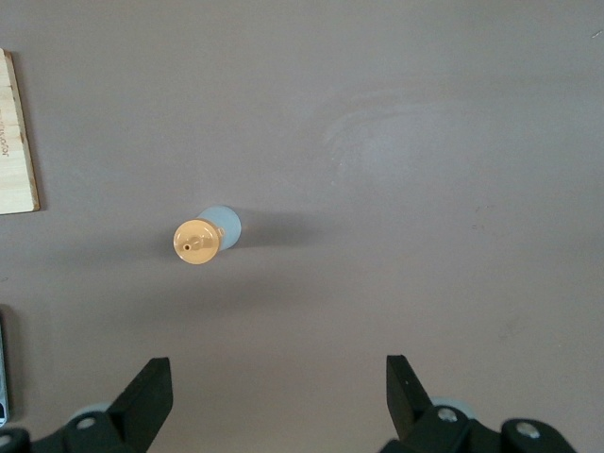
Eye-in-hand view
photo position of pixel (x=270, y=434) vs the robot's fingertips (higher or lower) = lower
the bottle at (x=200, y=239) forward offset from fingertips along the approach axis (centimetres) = 27.0
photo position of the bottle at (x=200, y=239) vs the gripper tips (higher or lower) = higher
